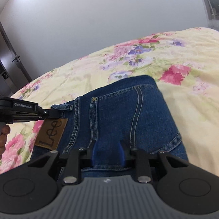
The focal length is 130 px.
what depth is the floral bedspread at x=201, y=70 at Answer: 245 millimeters
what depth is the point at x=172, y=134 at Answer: 138 millimeters
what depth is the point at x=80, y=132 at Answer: 184 millimeters
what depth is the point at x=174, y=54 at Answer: 358 millimeters
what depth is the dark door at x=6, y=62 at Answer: 1806 millimeters
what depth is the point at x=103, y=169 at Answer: 133 millimeters
